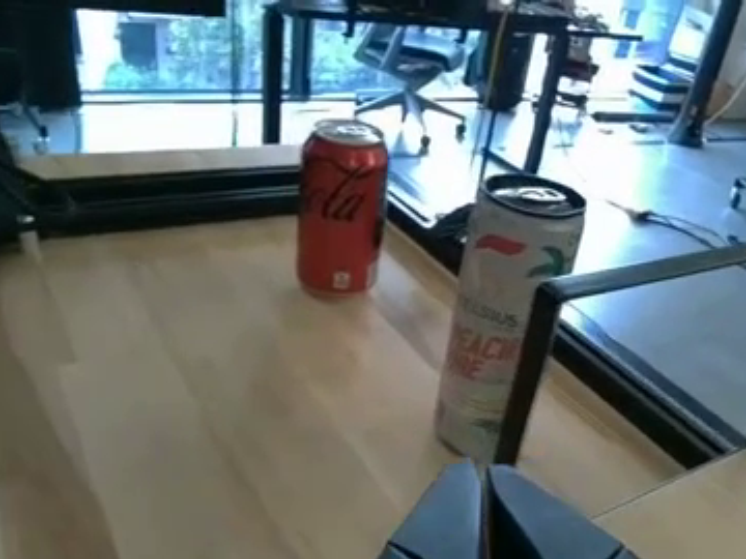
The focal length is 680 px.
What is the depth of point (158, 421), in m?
0.39
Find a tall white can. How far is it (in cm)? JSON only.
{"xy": [529, 214], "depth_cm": 31.7}
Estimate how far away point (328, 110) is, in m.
3.47
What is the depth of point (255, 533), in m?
0.33
